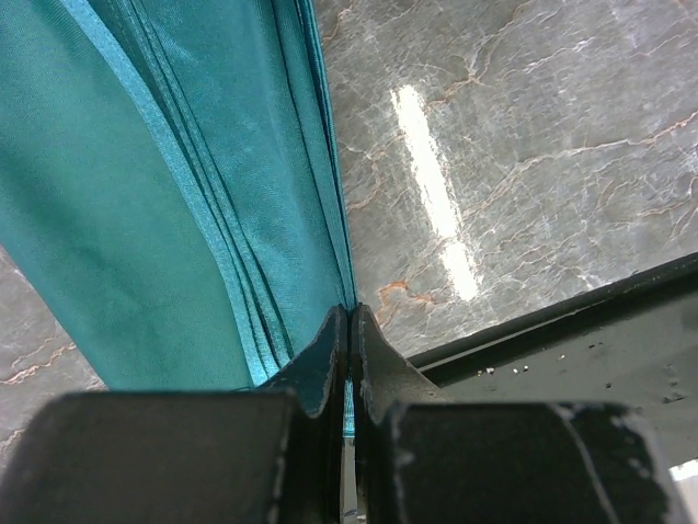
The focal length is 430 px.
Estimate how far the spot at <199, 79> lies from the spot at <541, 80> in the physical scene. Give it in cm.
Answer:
13.8
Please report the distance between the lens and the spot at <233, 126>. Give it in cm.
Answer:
17.0
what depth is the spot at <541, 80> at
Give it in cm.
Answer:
17.7
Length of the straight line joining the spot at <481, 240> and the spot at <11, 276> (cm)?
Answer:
21.1
